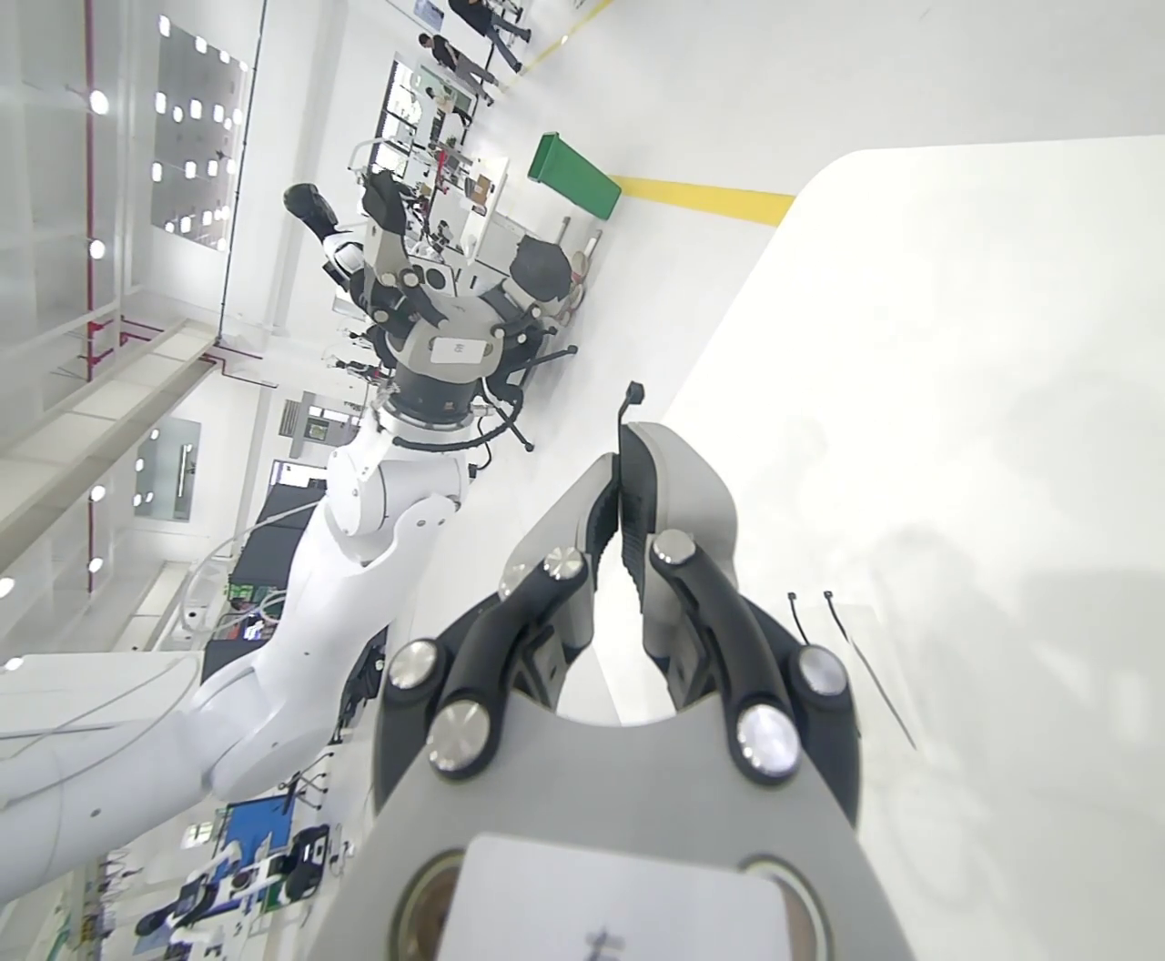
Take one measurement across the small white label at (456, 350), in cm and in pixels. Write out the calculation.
True span: about 3.6 cm
Opposite edges: (431, 349), (484, 353)
Span in the image = sqrt((484 - 431)^2 + (353 - 349)^2) = 53 px
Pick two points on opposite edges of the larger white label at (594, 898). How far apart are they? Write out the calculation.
True span: about 3.6 cm
Opposite edges: (453, 898), (785, 898)
Span in the image = 785 - 453 = 332 px
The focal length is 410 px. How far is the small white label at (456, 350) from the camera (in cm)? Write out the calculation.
Depth = focal length * true span / span in the image = 410 * 3.6 / 53 = 27.8 cm
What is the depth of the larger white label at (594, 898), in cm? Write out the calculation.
Depth = focal length * true span / span in the image = 410 * 3.6 / 332 = 4.4 cm
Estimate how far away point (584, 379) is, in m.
2.185
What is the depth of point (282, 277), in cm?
626.3
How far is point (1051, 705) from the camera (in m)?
0.204
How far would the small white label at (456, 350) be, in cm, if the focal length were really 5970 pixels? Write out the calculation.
Depth = focal length * true span / span in the image = 5970 * 3.6 / 53 = 405.5 cm
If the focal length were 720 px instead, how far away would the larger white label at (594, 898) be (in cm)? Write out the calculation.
Depth = focal length * true span / span in the image = 720 * 3.6 / 332 = 7.8 cm
